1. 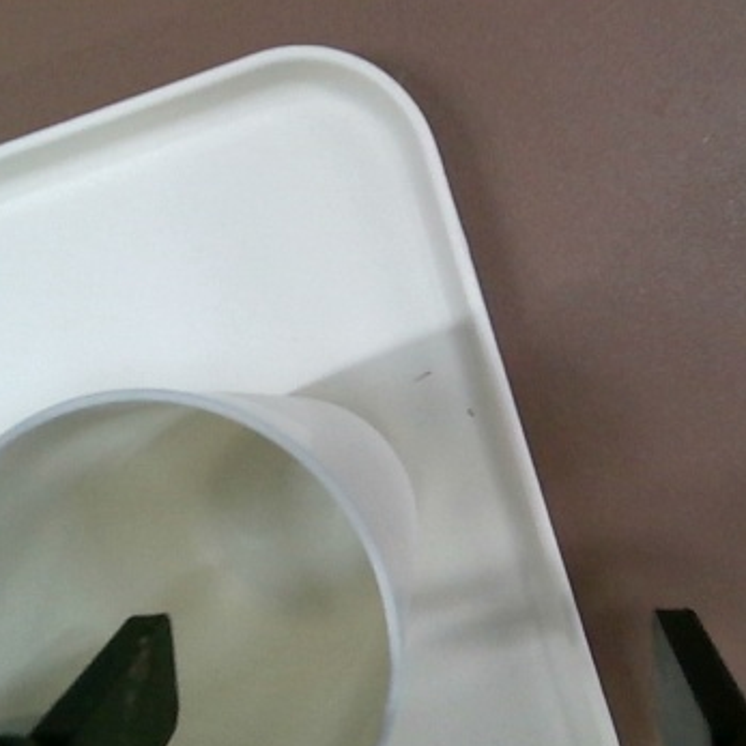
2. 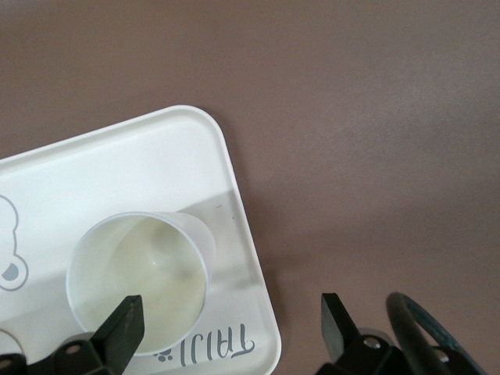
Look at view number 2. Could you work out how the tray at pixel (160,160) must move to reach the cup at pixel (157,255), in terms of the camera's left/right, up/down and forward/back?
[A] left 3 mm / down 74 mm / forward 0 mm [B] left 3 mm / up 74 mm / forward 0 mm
A
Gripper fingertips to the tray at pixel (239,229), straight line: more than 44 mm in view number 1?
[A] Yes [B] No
A
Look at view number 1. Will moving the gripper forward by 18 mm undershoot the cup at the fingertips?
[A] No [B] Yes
B
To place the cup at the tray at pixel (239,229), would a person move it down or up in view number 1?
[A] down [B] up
B
